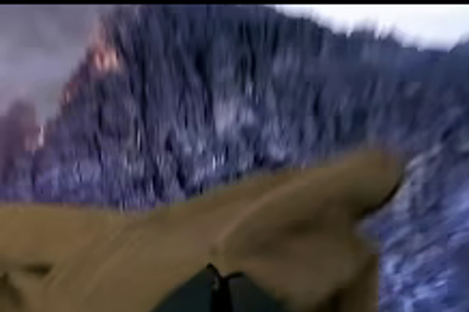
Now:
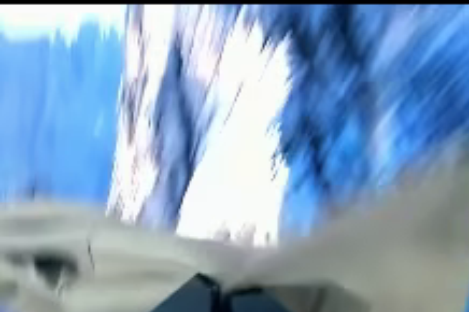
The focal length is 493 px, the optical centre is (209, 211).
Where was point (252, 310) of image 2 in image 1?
on the gripper
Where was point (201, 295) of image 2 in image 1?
on the gripper
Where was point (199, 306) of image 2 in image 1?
on the gripper
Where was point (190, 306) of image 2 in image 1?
on the gripper
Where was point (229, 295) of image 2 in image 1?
on the gripper
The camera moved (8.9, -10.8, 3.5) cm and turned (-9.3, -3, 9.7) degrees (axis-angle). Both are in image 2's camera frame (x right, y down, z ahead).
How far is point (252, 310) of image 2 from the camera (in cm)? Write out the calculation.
In image 1: it moves with the camera, so can't triangulate
Depth by eye ≈ 12.5 cm
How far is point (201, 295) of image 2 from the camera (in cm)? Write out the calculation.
In image 1: it moves with the camera, so can't triangulate
Depth by eye ≈ 13.5 cm
